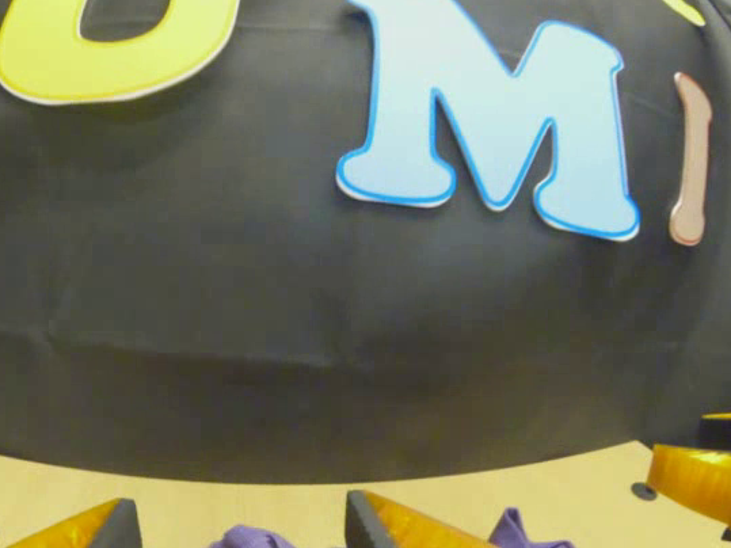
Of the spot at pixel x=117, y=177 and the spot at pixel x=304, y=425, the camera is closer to the spot at pixel x=117, y=177.
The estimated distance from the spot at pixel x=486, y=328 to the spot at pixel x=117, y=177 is 45.2 cm.
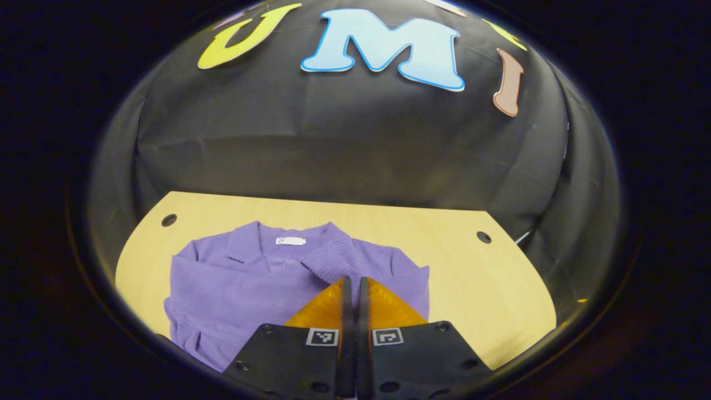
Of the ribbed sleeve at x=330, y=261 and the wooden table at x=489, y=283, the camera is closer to the ribbed sleeve.
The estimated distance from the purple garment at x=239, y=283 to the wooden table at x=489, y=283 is 46.0 cm.
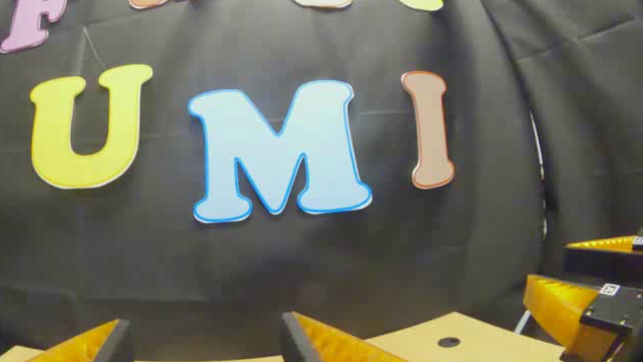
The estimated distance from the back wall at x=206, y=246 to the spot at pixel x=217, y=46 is 57.0 cm.
